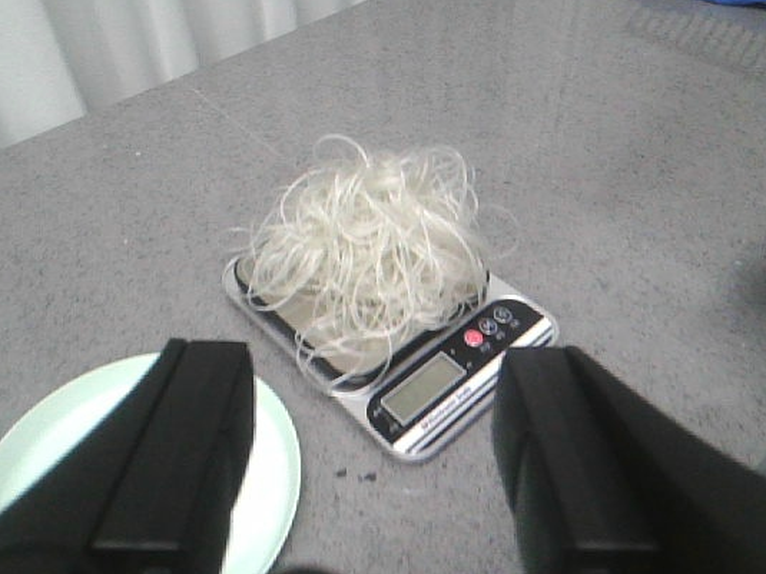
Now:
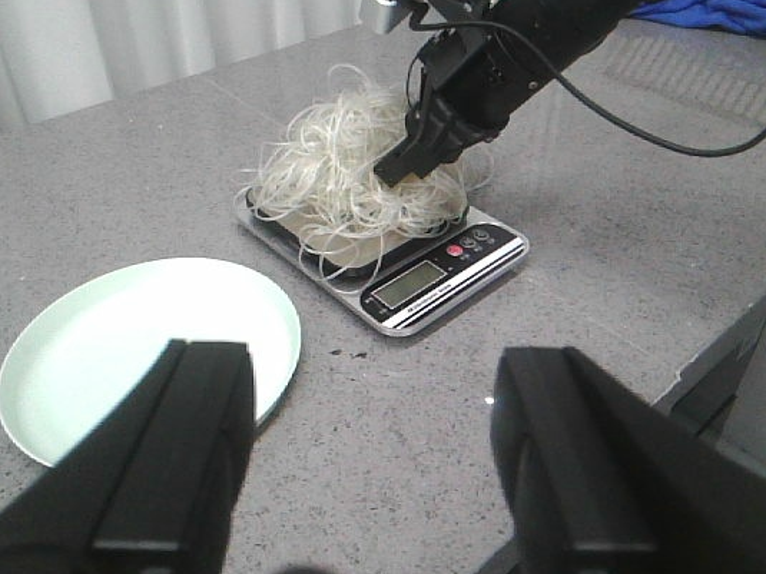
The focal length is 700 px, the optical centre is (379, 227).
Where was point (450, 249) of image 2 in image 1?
[468, 337]
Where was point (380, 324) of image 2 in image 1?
[391, 446]
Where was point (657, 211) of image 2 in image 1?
[700, 266]
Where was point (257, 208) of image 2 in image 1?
[249, 292]
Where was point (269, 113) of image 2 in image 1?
[260, 133]
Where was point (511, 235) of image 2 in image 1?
[538, 315]
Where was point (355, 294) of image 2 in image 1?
[362, 400]
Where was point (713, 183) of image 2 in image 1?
[762, 227]
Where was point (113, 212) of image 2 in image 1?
[88, 275]
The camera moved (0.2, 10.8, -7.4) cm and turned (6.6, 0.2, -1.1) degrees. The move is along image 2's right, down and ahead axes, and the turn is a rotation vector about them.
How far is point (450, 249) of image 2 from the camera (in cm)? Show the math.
In image 1: (468, 337)
Lens distortion: small
Without the rotation = (468, 337) rotated by (-6.6, -0.2, 1.1) degrees = (465, 423)
Shift in y = 423 - 249 = 174 px
Pixels from centre = 423 - 227 = 196 px
Depth = (focal length * move down - pixels from centre * move ahead) / shift = (700 * 10.8 - 196 * (-7.4)) / 174 = (7560 - (-1450.4)) / 174 = 9010.4 / 174 = 51.8 cm
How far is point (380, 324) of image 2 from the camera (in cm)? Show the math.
In image 1: (391, 446)
Lens distortion: small
Without the rotation = (391, 446) rotated by (-6.6, -0.2, 1.1) degrees = (384, 538)
Shift in y = 538 - 324 = 214 px
Pixels from centre = 538 - 227 = 311 px
Depth = (focal length * move down - pixels from centre * move ahead) / shift = (700 * 10.8 - 311 * (-7.4)) / 214 = (7560 - (-2301.4)) / 214 = 9861.4 / 214 = 46.1 cm
